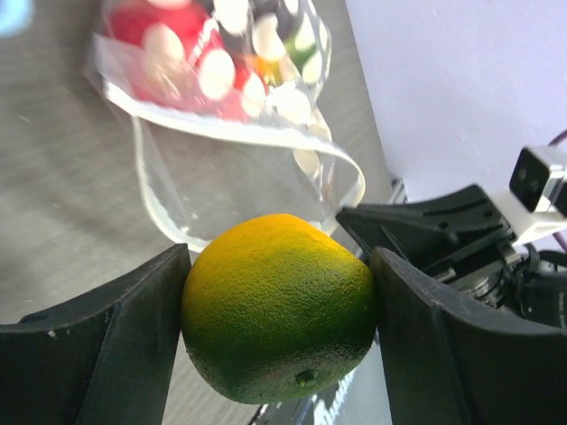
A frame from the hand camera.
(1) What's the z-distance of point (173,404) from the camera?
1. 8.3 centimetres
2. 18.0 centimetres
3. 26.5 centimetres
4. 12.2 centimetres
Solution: 3.
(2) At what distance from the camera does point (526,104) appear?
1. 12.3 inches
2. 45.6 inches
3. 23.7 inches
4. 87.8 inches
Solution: 3.
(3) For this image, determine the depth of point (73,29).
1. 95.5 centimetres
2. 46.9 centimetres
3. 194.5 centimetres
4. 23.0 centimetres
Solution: 4.
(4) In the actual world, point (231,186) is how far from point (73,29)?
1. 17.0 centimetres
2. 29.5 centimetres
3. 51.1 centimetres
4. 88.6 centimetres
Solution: 1.
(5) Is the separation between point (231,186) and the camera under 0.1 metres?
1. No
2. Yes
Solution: 1.
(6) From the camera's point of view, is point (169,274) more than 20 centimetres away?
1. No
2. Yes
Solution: 1.
